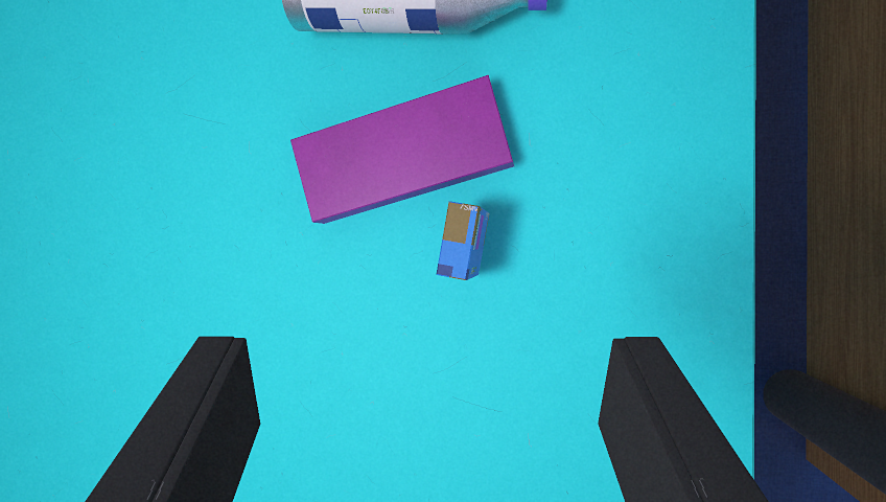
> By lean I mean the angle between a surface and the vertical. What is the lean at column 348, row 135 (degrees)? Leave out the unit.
90
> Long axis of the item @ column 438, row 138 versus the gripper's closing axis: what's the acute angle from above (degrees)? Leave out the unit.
16
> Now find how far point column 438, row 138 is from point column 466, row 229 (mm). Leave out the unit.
94
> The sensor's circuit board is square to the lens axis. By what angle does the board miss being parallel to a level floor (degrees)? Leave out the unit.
9
